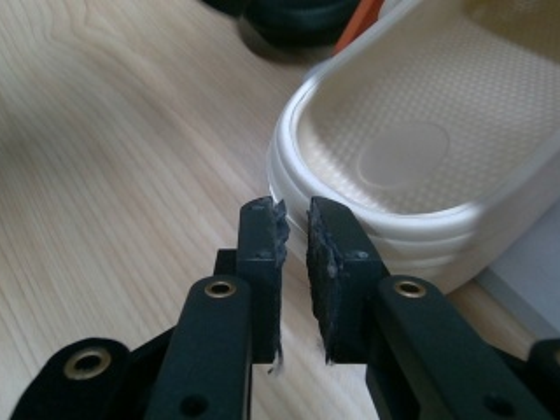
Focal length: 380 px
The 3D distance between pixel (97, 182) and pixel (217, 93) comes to 9 centimetres.
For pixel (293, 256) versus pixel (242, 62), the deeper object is pixel (242, 62).
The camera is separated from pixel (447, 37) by 18 centimetres.
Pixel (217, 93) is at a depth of 22 centimetres.
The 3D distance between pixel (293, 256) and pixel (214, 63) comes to 14 centimetres.
